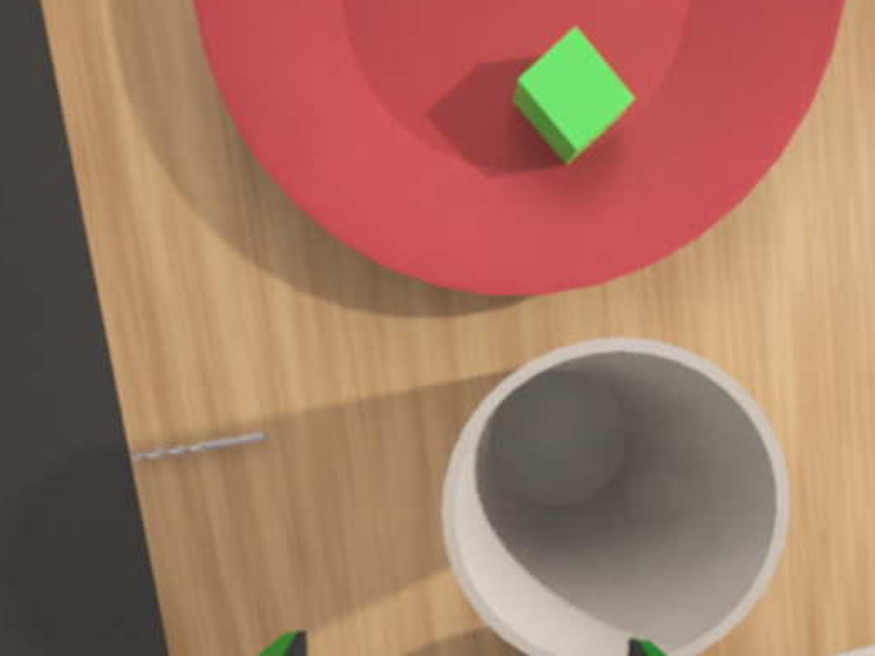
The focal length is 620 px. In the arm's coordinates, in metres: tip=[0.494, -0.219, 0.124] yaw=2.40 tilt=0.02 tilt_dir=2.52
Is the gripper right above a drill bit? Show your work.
Drill bit: at (204, 446)
Spot straight below the gripper: (464, 496)
Gap right in the picture ≈ -0.097 m
Gap up in the picture ≈ 0.018 m
Picture right, in the arm's axes = (cos(yaw), sin(yaw)) = (cos(2.40), sin(2.40)) = (-0.737, 0.675)
Picture up, in the arm's axes = (-sin(yaw), cos(yaw)) = (-0.675, -0.737)
Move = gap right × picture right + gap up × picture up = -0.097 × (-0.737, 0.675) + 0.018 × (-0.675, -0.737) = (0.059, -0.079) m
Target = tip + move = (0.494, -0.219) + (0.059, -0.079) = (0.553, -0.298) m
Length of the move = √(0.059² + (-0.079)²) = 0.099 m
Lined up (within 0.02 m)? 0.099 ≥ 0.02, so no
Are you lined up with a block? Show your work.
Block: at (572, 95)
Spot straight below the gripper: (464, 496)
Gap right in the picture ≈ 0.032 m
Gap up in the picture ≈ 0.137 m
Picture right, in the arm's axes = (cos(yaw), sin(yaw)) = (cos(2.40), sin(2.40)) = (-0.737, 0.675)
Picture up, in the arm's axes = (-sin(yaw), cos(yaw)) = (-0.675, -0.737)
Move = gap right × picture right + gap up × picture up = 0.032 × (-0.737, 0.675) + 0.137 × (-0.675, -0.737) = (-0.116, -0.079) m
Target = tip + move = (0.494, -0.219) + (-0.116, -0.079) = (0.378, -0.298) m
Length of the move = √((-0.116)² + (-0.079)²) = 0.140 m
Lined up (within 0.02 m)? 0.140 ≥ 0.02, so no
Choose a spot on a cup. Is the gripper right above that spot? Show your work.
Cup: at (616, 505)
Spot straight below the gripper: (464, 496)
Gap right in the picture ≈ 0.053 m
Gap up in the picture ≈ 0.003 m
Picture right, in the arm's axes = (cos(yaw), sin(yaw)) = (cos(2.40), sin(2.40)) = (-0.737, 0.675)
Picture up, in the arm's axes = (-sin(yaw), cos(yaw)) = (-0.675, -0.737)
Move = gap right × picture right + gap up × picture up = 0.053 × (-0.737, 0.675) + 0.003 × (-0.675, -0.737) = (-0.041, 0.034) m
Target = tip + move = (0.494, -0.219) + (-0.041, 0.034) = (0.453, -0.185) m
Length of the move = √((-0.041)² + 0.034²) = 0.053 m
Lined up (within 0.02 m)? 0.053 ≥ 0.02, so no
